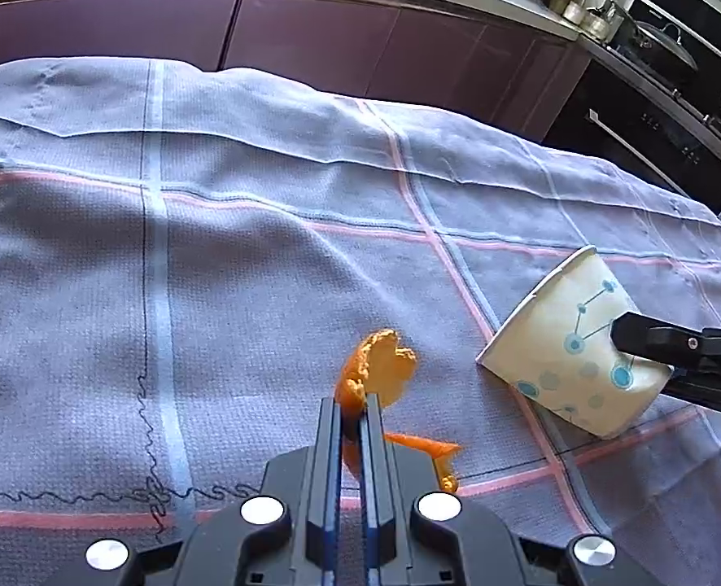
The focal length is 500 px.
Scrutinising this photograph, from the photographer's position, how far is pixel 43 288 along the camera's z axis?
6.56 inches

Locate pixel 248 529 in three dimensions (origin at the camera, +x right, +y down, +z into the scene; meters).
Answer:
(-0.017, 0.037, 0.070)

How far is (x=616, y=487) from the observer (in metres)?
0.213

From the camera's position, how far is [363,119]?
0.340m

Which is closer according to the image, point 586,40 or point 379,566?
point 379,566

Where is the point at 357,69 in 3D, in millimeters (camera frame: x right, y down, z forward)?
(-3, -377, 790)

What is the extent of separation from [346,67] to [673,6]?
1.645m

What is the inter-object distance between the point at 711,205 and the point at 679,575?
160.7cm

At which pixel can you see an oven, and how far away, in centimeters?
[656,146], 141.2 centimeters

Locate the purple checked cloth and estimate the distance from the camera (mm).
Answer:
(56, 325), 157 mm

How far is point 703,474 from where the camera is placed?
246mm

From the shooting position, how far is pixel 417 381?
212 mm

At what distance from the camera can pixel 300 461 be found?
0.306ft

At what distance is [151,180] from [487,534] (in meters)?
0.211

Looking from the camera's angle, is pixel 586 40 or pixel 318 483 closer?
pixel 318 483

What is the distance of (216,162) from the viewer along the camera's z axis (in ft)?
0.819

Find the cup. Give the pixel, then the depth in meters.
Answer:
(572, 358), 0.215 meters

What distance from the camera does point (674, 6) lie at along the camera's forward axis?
146.4 cm

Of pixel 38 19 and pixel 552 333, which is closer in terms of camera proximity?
pixel 552 333

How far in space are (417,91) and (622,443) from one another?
0.903 meters
